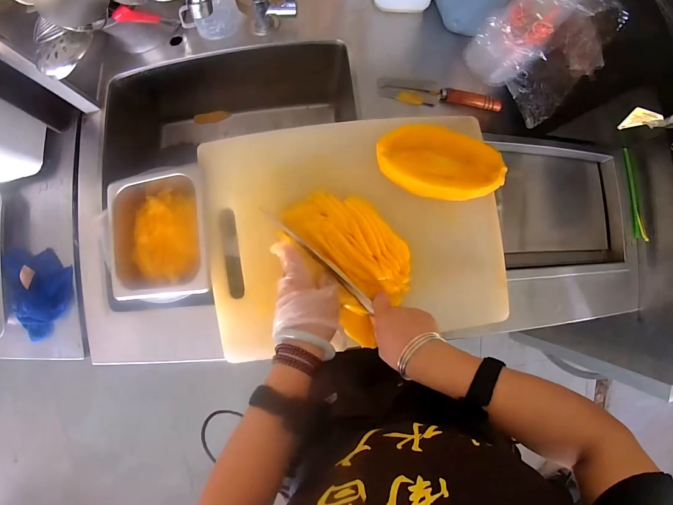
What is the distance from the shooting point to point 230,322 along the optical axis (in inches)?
18.35

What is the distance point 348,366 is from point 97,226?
1.516 ft

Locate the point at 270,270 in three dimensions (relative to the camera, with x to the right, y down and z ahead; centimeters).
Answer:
(-8.3, 2.2, 47.0)

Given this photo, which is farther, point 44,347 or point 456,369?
point 44,347

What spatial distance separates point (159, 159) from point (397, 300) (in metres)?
0.59

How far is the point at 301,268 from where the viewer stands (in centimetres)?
44.6

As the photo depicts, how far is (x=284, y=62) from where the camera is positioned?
74.0 cm

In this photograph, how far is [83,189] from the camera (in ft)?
1.60

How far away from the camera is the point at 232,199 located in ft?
1.54

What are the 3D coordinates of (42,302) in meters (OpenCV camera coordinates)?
(-0.470, 0.067, 0.456)

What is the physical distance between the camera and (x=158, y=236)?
0.50 m

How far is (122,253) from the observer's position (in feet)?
1.59

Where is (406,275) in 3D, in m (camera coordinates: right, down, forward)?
(0.091, 0.029, 0.478)

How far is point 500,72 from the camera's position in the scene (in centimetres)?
51.7

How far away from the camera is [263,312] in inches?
18.42

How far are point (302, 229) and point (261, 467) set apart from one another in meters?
0.29

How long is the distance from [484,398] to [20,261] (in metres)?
0.70

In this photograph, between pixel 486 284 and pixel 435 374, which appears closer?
pixel 435 374

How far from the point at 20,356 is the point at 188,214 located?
406 millimetres

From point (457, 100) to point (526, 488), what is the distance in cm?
52.9
